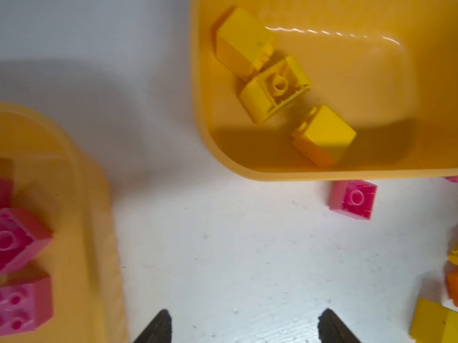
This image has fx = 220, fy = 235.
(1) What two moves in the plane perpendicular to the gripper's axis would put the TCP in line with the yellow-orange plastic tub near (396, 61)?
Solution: 16.9 centimeters right / 9.8 centimeters up
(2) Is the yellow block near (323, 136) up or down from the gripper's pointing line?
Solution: Up
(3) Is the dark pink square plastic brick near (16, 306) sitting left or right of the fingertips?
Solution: Left
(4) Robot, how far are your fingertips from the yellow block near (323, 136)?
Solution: 15.3 centimeters
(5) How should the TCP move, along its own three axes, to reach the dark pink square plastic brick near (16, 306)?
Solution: 15.8 centimeters left / 4.9 centimeters down / 4.7 centimeters forward
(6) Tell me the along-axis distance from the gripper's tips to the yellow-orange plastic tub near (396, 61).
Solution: 21.3 centimeters
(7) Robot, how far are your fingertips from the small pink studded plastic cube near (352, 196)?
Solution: 16.1 centimeters
